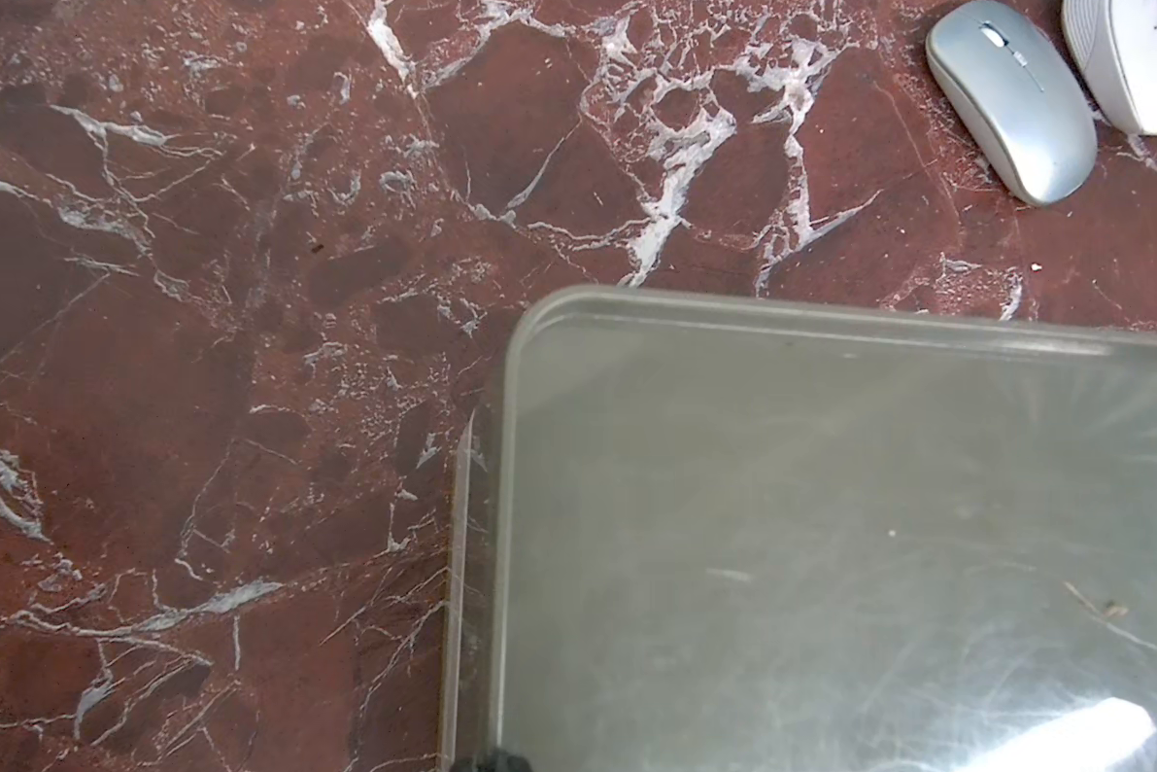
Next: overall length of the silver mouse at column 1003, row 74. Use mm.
110 millimeters

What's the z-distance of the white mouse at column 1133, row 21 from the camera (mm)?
348 millimeters

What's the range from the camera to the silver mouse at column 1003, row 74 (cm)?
34.2 centimeters

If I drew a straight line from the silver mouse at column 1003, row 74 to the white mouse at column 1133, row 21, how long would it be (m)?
0.080 meters

